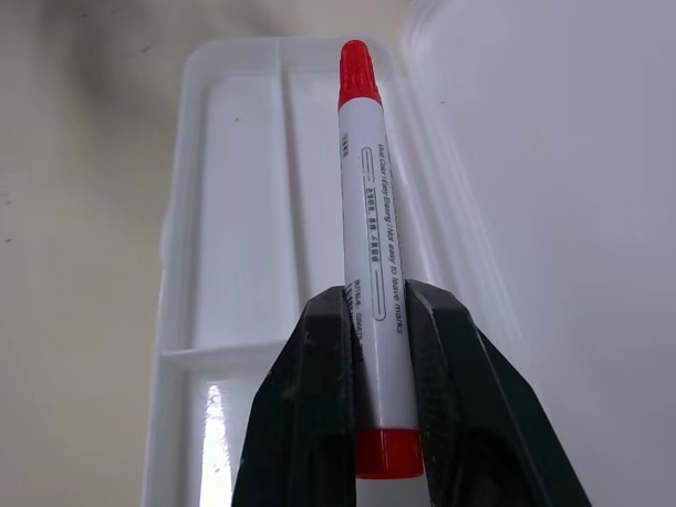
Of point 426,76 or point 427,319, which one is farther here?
point 426,76

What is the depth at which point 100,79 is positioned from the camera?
191 millimetres

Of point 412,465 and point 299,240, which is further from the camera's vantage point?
point 299,240

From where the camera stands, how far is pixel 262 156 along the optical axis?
0.553 ft

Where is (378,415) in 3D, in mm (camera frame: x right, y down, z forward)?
(7, 29, 78)

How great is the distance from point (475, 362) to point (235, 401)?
0.080m

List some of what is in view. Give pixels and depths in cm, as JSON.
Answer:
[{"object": "red marker", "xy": [368, 265], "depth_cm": 9.3}]

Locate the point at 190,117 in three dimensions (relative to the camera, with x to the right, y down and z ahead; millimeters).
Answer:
(-59, -55, 175)

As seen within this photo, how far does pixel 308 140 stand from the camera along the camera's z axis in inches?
6.79

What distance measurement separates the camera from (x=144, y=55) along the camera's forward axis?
7.85 inches

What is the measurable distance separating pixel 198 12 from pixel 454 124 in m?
0.148

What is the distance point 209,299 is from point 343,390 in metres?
0.085

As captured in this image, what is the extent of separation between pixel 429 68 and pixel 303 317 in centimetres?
12.9

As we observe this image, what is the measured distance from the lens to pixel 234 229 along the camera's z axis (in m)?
0.151

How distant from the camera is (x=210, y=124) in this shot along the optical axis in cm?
17.5

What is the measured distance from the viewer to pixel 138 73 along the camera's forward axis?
19.3 centimetres

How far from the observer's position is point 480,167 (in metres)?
0.144

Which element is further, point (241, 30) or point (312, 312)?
point (241, 30)
